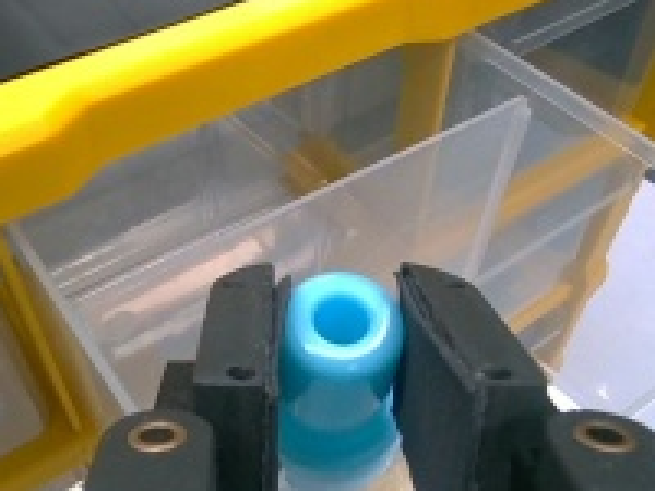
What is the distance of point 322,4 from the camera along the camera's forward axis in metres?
0.149

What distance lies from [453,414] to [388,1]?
0.105 meters

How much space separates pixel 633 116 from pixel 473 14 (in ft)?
0.475

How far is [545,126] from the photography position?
17.1 cm

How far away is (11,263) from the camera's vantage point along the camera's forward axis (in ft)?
0.446

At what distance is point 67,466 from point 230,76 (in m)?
0.115

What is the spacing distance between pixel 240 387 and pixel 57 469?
133 millimetres

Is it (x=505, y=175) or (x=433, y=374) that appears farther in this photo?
(x=505, y=175)

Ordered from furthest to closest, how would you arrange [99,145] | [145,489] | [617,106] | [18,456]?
1. [617,106]
2. [18,456]
3. [99,145]
4. [145,489]

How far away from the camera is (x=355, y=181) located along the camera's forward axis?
0.485 ft

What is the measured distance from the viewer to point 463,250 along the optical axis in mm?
195

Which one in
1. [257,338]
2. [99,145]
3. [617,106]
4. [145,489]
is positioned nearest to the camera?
[145,489]

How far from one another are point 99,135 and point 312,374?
2.55 inches

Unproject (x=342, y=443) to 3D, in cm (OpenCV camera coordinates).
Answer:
(0.2, 2.7, 9.7)

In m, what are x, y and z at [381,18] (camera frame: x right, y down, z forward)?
(0.011, -0.049, 0.159)

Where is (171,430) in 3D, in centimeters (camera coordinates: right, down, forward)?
(-1.6, 1.9, 7.0)

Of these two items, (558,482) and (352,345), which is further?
(352,345)

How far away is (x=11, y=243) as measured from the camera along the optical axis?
0.126m

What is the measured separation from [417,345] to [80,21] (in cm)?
9.7

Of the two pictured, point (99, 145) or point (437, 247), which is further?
point (437, 247)

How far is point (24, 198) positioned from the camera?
0.396 feet

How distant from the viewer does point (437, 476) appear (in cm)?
8.4

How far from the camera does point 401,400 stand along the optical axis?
9.8 centimetres
